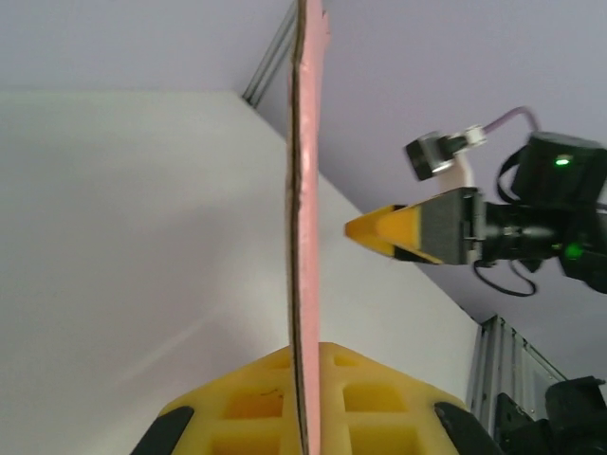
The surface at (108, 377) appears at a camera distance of 0.305 m.
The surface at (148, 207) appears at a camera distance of 0.459 m.
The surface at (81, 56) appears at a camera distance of 0.502 m.
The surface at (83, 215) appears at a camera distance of 0.396 m.
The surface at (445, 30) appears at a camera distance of 0.646 m.
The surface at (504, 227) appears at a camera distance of 0.304 m.
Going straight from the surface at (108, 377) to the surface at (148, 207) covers 0.216 m.
